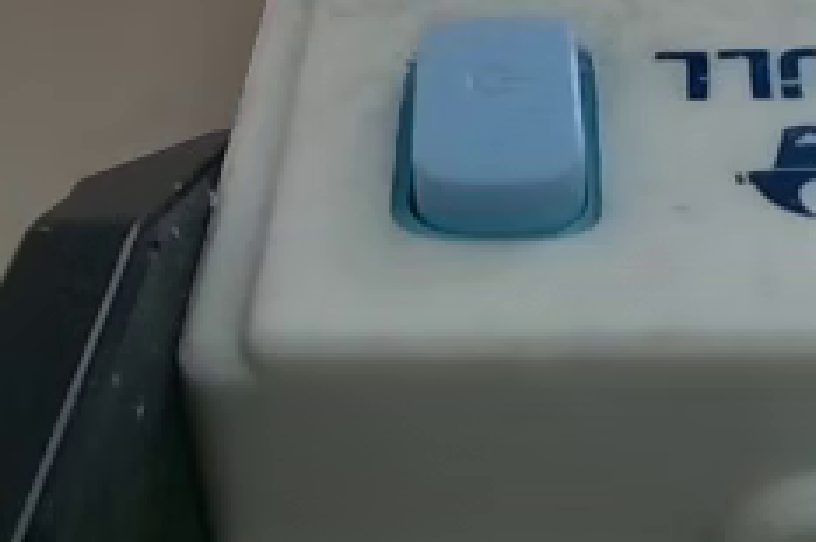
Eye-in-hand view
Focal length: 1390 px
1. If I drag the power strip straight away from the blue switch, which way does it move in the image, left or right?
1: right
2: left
1: right
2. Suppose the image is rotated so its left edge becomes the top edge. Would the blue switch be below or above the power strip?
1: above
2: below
1: above
